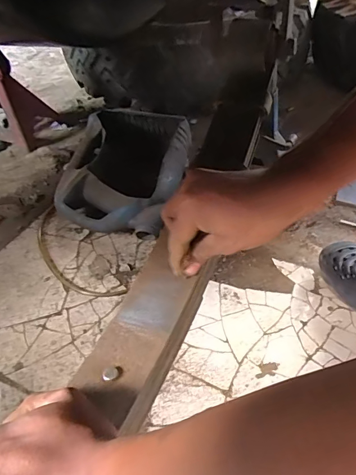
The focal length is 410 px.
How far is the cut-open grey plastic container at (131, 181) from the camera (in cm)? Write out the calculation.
Opposite edges: (149, 112), (98, 232)
Physical size ≈ 28.6 cm
Apparent size = √((149 - 98)² + (232 - 112)²) = 130 px
Depth = focal length × physical size / apparent size = 410 × 28.6 / 130 = 90.2 cm
